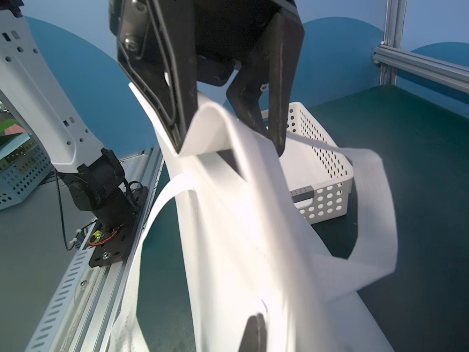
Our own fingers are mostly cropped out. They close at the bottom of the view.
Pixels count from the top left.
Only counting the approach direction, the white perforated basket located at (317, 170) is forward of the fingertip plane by fifteen inches.
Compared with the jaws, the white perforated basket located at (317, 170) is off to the right.
